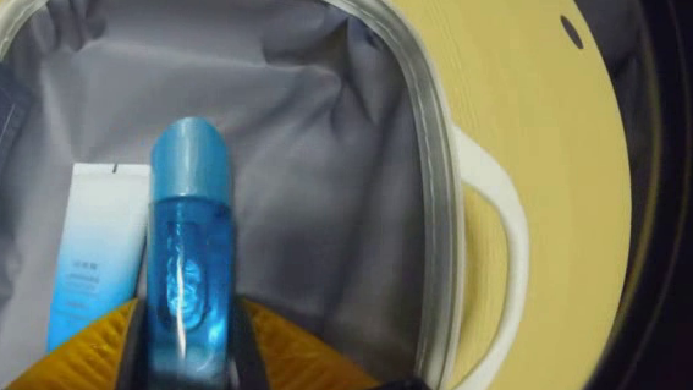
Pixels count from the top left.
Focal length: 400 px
How far into the scene is the spot at (434,42), counting from the camera? A rough figure will do. Reply in plain English. -> I'd estimate 32 cm.
Find the real distance, not the image one, between the spot at (271,388) and the spot at (157,347). A rough figure will do. Reply in plain English. -> The distance is about 5 cm.
From this vantage point, how far off is the spot at (271,388)? A rough figure will do. Reply in plain English. -> Looks like 9 cm.
